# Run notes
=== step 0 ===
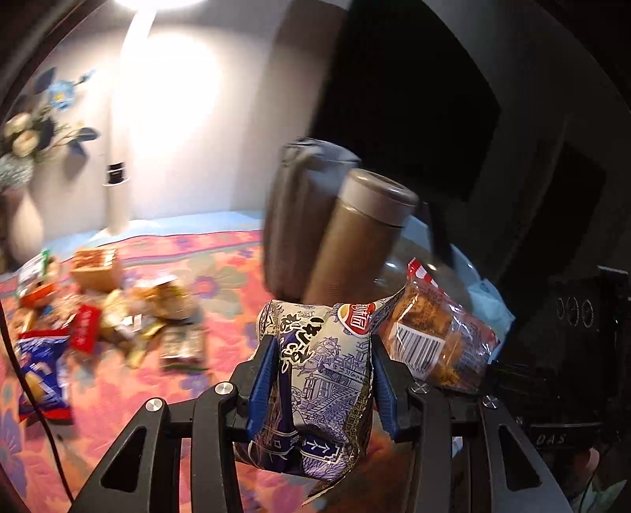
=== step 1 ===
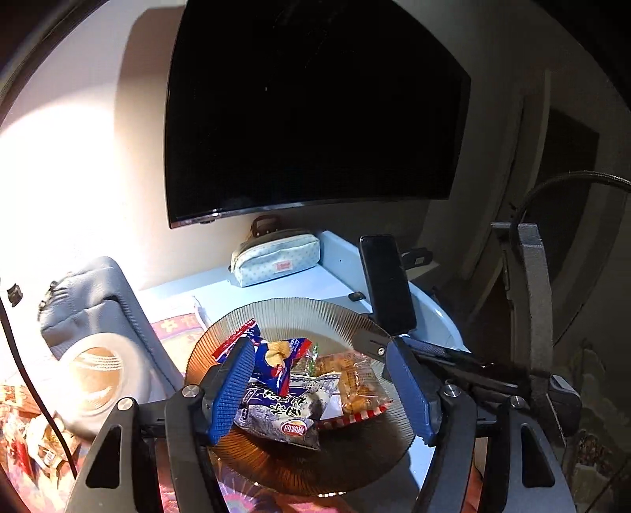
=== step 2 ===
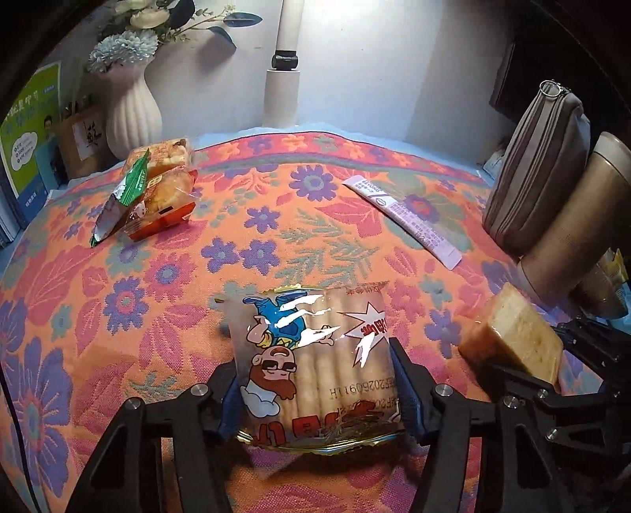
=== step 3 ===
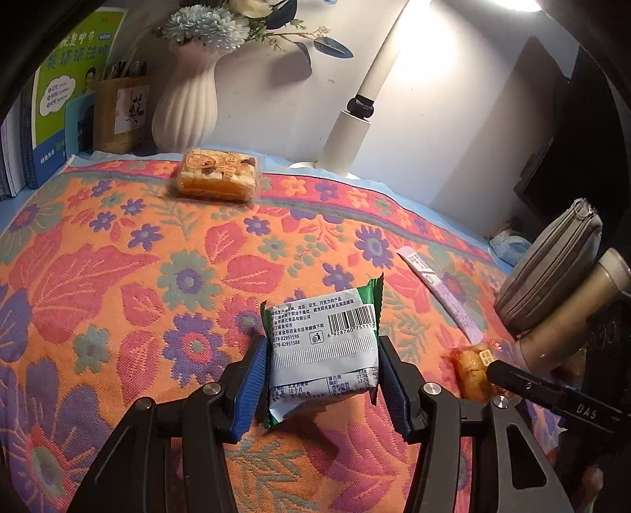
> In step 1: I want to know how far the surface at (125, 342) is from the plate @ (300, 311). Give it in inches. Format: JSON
{"estimate_in": 10.7}
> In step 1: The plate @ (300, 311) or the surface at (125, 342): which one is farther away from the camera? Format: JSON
{"estimate": "plate @ (300, 311)"}
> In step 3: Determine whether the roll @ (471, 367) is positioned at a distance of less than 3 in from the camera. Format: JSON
{"estimate": false}
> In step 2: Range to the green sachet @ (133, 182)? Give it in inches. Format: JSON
{"estimate_in": 5.9}
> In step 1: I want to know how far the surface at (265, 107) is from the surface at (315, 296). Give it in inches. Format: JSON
{"estimate_in": 14.0}
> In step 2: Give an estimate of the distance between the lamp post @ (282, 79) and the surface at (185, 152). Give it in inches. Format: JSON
{"estimate_in": 6.4}
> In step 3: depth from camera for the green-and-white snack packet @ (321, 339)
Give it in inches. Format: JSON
{"estimate_in": 4.4}
